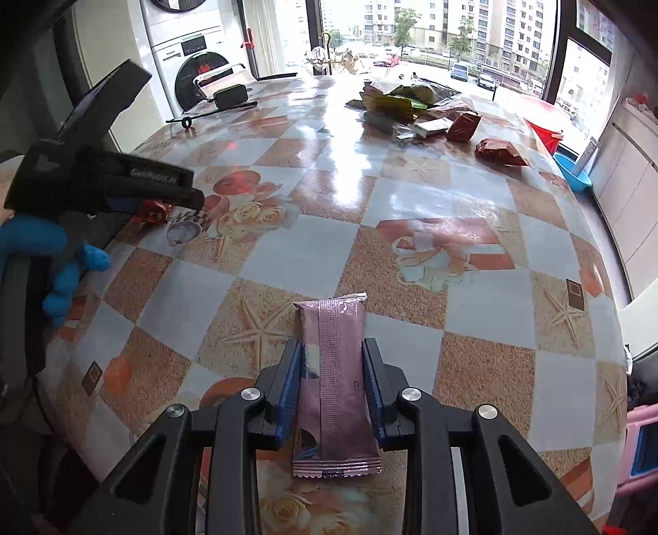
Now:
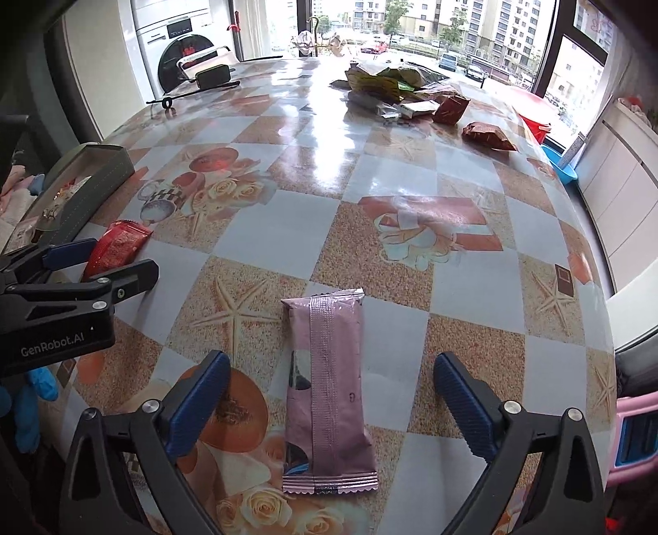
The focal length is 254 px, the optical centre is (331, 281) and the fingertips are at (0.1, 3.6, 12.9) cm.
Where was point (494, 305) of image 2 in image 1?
[506, 323]
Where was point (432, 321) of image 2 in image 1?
[445, 339]
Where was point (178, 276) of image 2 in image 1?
[205, 296]
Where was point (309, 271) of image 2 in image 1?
[332, 293]
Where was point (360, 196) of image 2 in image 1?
[378, 220]
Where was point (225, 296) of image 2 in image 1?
[252, 316]
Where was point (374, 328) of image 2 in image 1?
[391, 346]
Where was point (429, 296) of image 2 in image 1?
[443, 316]
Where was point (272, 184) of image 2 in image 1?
[294, 208]
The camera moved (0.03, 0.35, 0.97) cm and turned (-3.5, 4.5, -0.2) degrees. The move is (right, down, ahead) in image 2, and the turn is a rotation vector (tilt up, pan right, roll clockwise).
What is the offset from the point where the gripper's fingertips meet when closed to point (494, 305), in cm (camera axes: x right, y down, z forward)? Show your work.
Match in image 1: (506, 323)
Lens distortion: too large to triangulate
Depth ≈ 12.6 cm
Right of the camera ≈ 9.6 cm
Down from the camera ≈ 1.4 cm
Offset = (right, down, depth) − fingertips = (9.6, 1.4, 12.6) − (0.1, 3.6, 12.9) = (9.5, -2.2, -0.3) cm
Between the fingers? no
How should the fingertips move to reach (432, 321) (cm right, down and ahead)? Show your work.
Match in image 1: (445, 339)
Lens distortion: too large to triangulate
Depth ≈ 12.3 cm
Right of the camera ≈ 5.2 cm
Down from the camera ≈ 2.1 cm
Offset = (right, down, depth) − fingertips = (5.2, 2.1, 12.3) − (0.1, 3.6, 12.9) = (5.1, -1.5, -0.6) cm
Between the fingers? no
